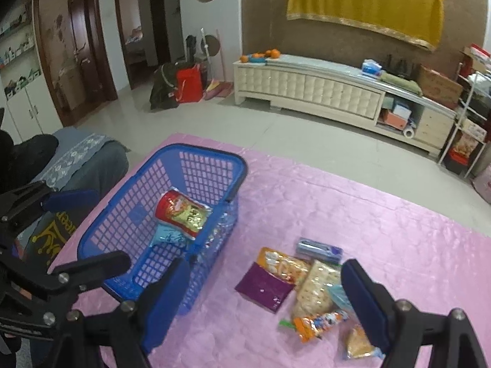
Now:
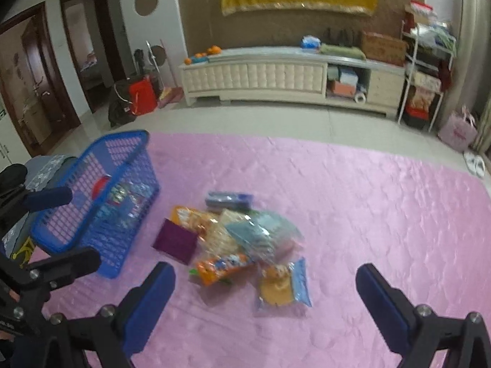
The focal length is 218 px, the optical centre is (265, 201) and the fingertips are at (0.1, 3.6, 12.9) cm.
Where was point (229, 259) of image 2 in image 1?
[326, 318]
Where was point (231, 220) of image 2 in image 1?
[324, 275]
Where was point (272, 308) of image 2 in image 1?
[352, 359]
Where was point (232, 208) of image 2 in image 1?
[323, 260]
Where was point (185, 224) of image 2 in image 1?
[273, 270]
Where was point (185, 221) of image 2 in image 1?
[273, 266]
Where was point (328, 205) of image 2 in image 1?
[399, 266]
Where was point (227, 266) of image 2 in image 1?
[324, 324]
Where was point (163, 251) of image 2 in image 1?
[248, 296]
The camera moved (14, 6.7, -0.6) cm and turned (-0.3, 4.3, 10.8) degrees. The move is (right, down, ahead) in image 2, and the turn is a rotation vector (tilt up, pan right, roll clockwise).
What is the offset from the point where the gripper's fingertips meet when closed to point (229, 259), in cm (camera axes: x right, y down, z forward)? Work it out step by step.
Same point in image 1: (326, 318)
Lens distortion: too large to triangulate
Depth by eye ~ 27.4 cm
Right of the camera ~ -4.7 cm
Down from the camera ~ 7.5 cm
Offset = (right, down, depth) - fingertips = (-4.7, 7.5, 27.4) - (0.1, 3.6, 12.9) = (-4.8, 3.9, 14.5) cm
Would the fingertips close on that exact spot? no
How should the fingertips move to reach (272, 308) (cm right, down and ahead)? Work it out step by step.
Same point in image 1: (352, 359)
Lens distortion: too large to triangulate
Depth by eye ~ 25.9 cm
Right of the camera ~ 0.9 cm
Down from the camera ~ 13.9 cm
Offset = (right, down, depth) - fingertips = (0.9, 13.9, 25.9) - (0.1, 3.6, 12.9) = (0.8, 10.3, 13.0) cm
Would the fingertips close on that exact spot? no
